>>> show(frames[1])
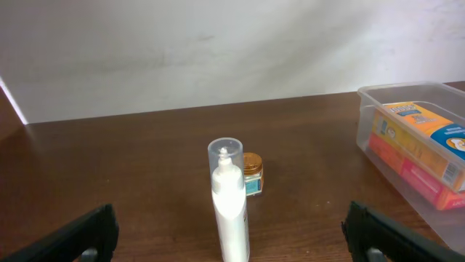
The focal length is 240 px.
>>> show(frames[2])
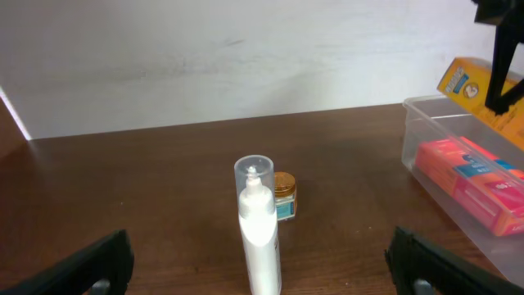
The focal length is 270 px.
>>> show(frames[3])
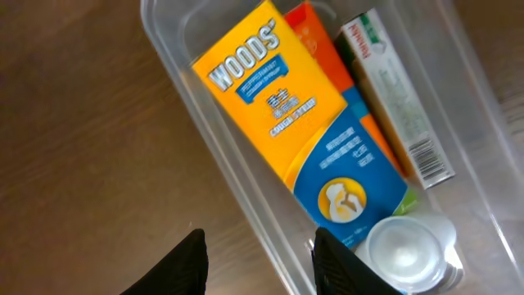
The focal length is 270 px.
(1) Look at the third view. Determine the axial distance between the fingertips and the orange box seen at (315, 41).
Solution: ~123 mm
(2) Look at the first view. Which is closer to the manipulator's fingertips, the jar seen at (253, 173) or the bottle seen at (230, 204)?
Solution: the bottle
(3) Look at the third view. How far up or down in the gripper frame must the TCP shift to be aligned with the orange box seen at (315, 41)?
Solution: up by 58 mm
